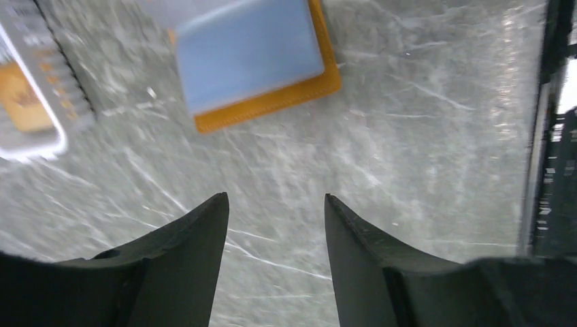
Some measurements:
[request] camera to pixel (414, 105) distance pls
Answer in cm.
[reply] 18.3 cm
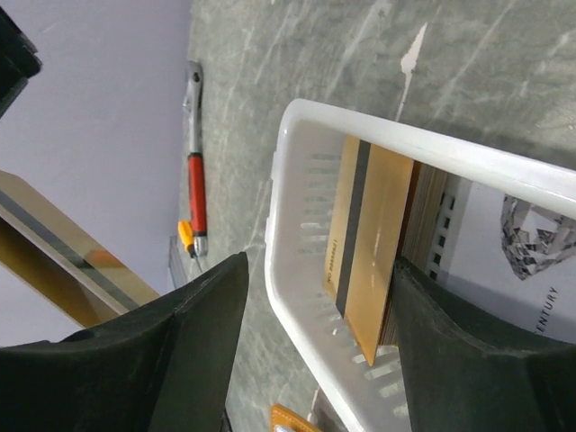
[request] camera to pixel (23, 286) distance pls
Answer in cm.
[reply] 72.6 cm
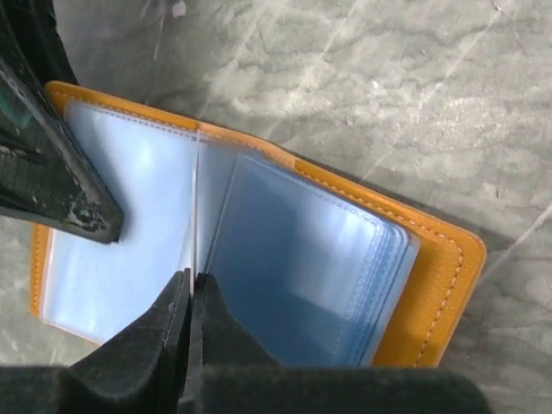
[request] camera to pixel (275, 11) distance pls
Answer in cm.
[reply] 16.1 cm
